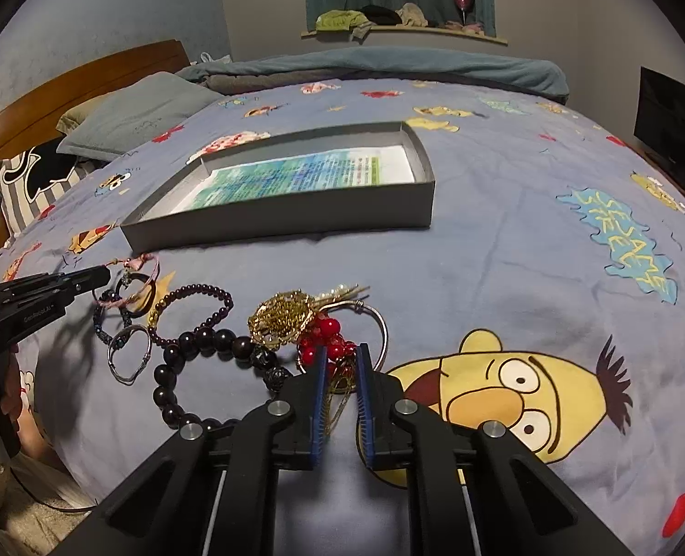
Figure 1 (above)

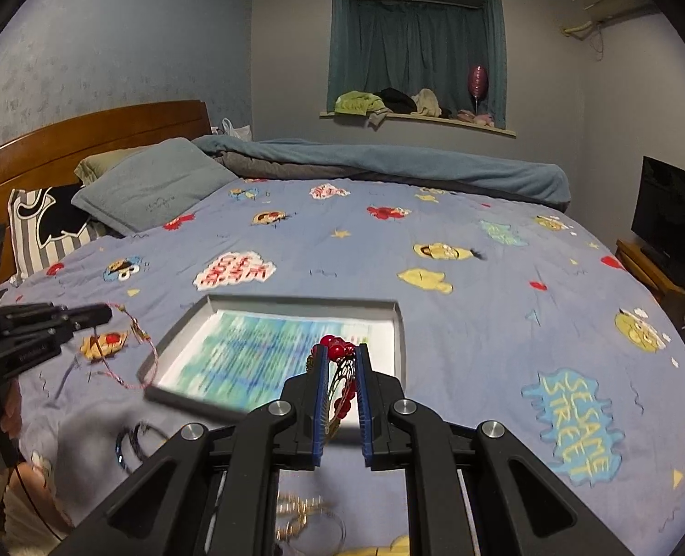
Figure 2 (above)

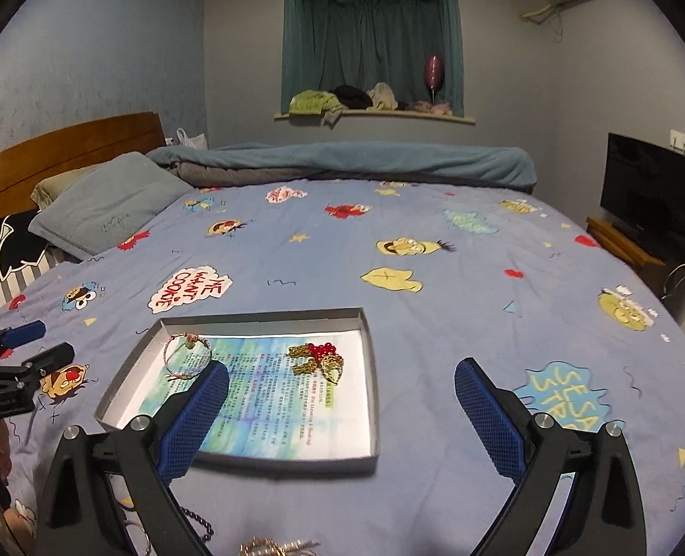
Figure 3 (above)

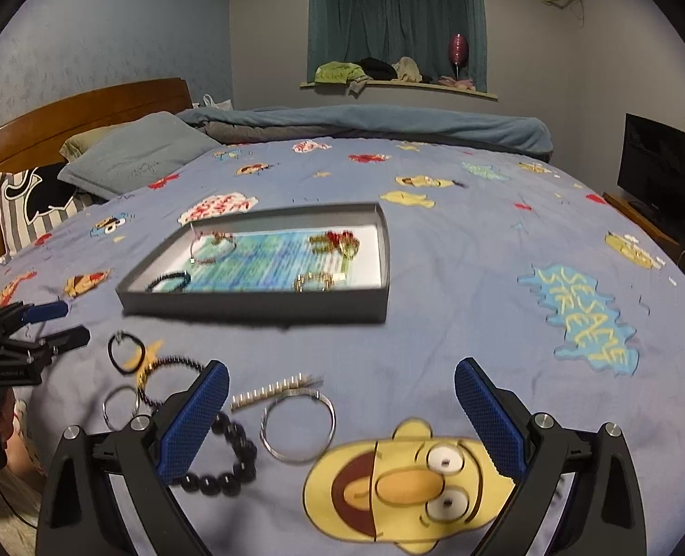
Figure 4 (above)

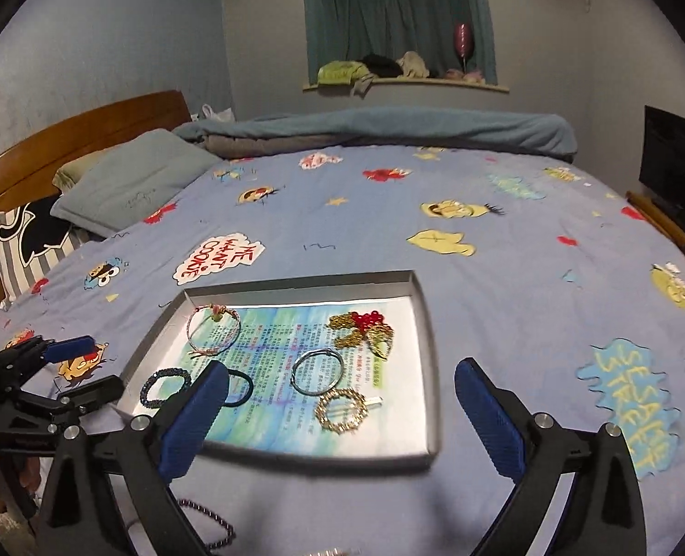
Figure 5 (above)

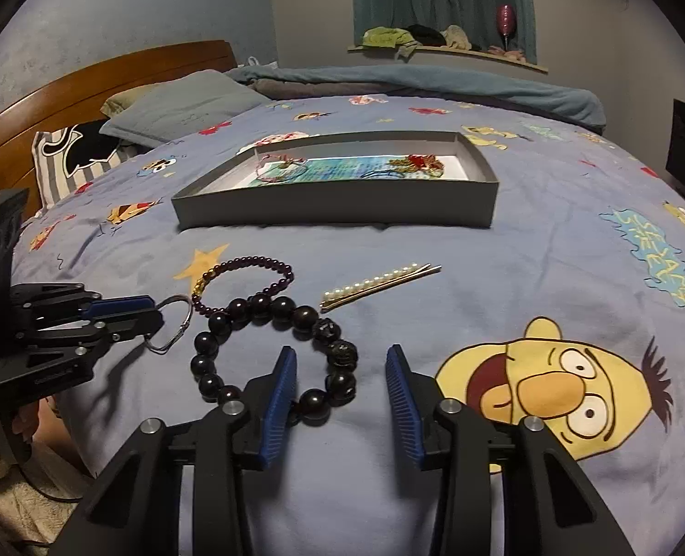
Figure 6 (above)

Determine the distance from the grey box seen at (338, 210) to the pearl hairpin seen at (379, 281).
8.0 cm.
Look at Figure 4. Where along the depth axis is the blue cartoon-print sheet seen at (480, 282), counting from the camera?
26.5 cm.
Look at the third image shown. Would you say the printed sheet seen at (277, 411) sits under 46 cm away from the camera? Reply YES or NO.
YES.
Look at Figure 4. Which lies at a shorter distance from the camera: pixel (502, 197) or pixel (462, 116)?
Pixel (502, 197).
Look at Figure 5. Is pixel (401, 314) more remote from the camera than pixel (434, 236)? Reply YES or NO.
NO.
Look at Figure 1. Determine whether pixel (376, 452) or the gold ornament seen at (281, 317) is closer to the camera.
Pixel (376, 452).
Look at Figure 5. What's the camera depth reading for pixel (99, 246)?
56.5 cm.
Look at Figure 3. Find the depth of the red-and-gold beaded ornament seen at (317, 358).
31.1 cm.
